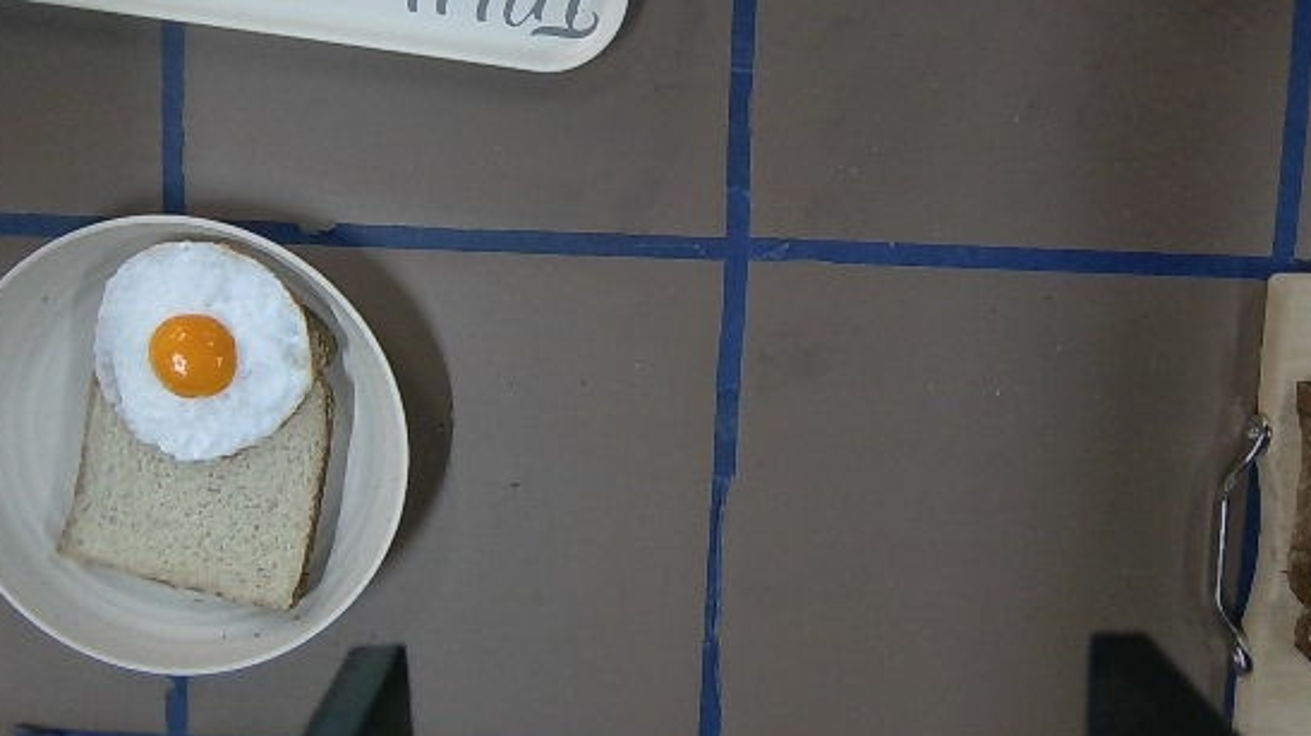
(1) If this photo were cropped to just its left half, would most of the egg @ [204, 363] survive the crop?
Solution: yes
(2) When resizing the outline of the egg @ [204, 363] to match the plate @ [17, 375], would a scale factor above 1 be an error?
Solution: no
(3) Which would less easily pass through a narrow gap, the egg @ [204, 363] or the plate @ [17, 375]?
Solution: the plate
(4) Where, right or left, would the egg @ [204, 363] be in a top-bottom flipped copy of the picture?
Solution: left
